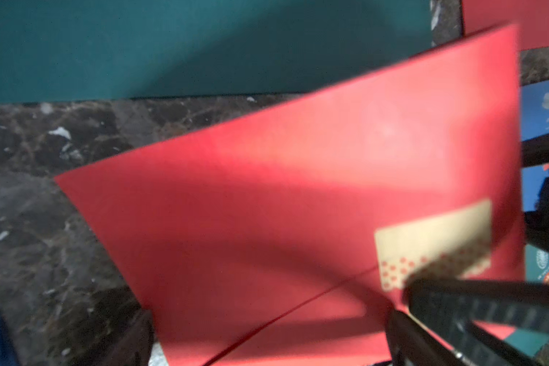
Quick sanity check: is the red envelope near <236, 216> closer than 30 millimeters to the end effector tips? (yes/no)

no

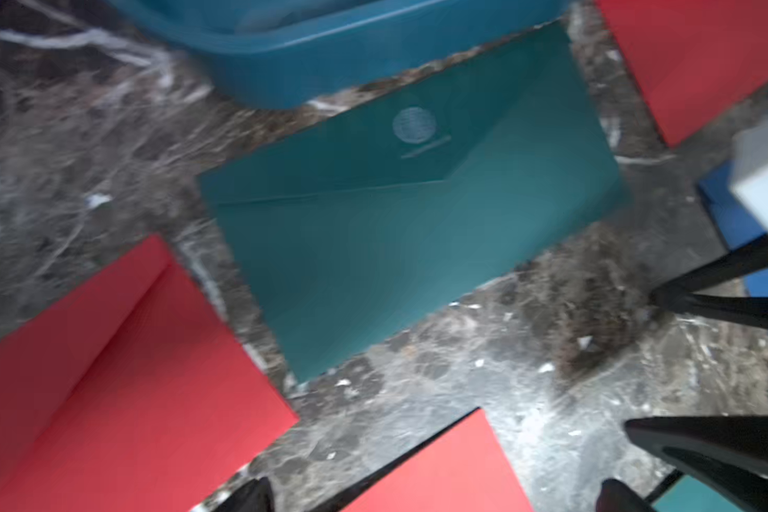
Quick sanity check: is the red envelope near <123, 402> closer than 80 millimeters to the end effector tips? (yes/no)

no

